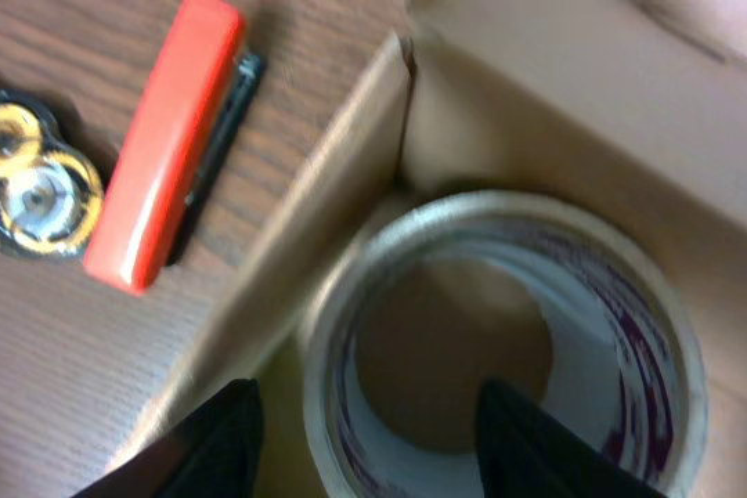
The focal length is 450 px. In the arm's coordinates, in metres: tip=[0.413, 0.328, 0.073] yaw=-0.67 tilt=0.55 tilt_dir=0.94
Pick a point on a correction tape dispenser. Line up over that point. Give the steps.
Correction tape dispenser: pixel (18, 180)
Where the gripper would land: (372, 362)
Error right in the picture: about -0.136 m
Error up in the picture: about 0.068 m
Picture right, in the arm's axes = (cos(yaw), sin(yaw)) = (cos(-0.67), sin(-0.67)) = (0.784, -0.621)
Picture up, in the arm's axes = (-sin(yaw), cos(yaw)) = (0.621, 0.784)
Move = error right * picture right + error up * picture up = -0.136 * (0.784, -0.621) + 0.068 * (0.621, 0.784) = (-0.064, 0.138) m
Target = tip + move = (0.413, 0.328) + (-0.064, 0.138) = (0.349, 0.466) m
Length of the move = sqrt((-0.064)^2 + 0.138^2) = 0.152 m
Lined up to begin with (within 0.02 m)? 0.152 >= 0.02, so no
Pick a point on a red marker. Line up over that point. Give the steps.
Red marker: pixel (165, 139)
Where the gripper would land: (372, 362)
Error right in the picture: about -0.065 m
Error up in the picture: about 0.074 m
Picture right, in the arm's axes = (cos(yaw), sin(yaw)) = (cos(-0.67), sin(-0.67)) = (0.784, -0.621)
Picture up, in the arm's axes = (-sin(yaw), cos(yaw)) = (0.621, 0.784)
Move = error right * picture right + error up * picture up = -0.065 * (0.784, -0.621) + 0.074 * (0.621, 0.784) = (-0.005, 0.098) m
Target = tip + move = (0.413, 0.328) + (-0.005, 0.098) = (0.408, 0.426) m
Length of the move = sqrt((-0.005)^2 + 0.098^2) = 0.098 m
Lined up to begin with (within 0.02 m)? 0.098 >= 0.02, so no
